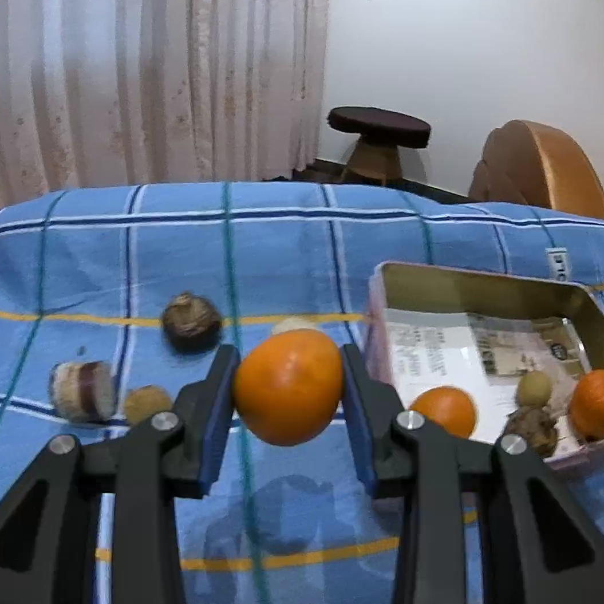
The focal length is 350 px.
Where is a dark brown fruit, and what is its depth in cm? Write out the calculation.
Position in the image: (190, 322)
Opposite edges: (174, 298), (208, 350)
Size in pixels = sqrt((208 - 174)**2 + (350 - 298)**2) = 62 px
Physical size ~ 4.0 cm
Distance from the camera = focal length * physical size / size in pixels = 350 * 4.0 / 62 = 22.6 cm
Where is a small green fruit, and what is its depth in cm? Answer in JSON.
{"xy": [535, 387], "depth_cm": 17.3}
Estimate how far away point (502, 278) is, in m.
0.23
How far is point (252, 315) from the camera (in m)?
0.24
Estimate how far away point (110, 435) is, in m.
0.16
